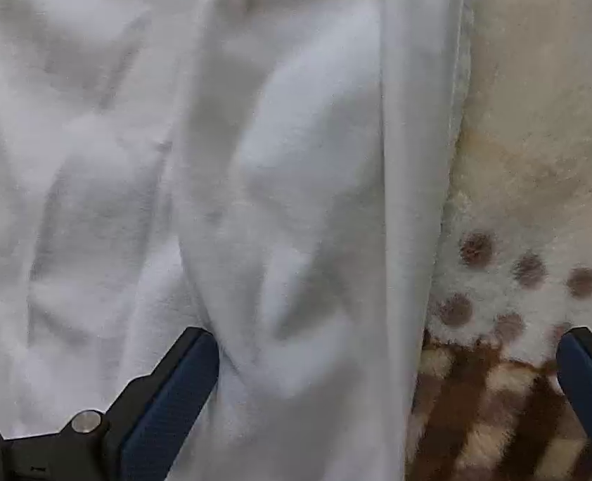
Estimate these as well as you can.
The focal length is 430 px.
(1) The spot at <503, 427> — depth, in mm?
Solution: 120
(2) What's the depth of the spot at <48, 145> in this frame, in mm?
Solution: 133
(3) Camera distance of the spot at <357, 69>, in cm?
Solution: 12.2
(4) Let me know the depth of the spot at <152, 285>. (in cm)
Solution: 12.7
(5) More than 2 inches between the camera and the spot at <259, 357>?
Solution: Yep
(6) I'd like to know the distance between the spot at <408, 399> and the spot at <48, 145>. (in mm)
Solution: 146
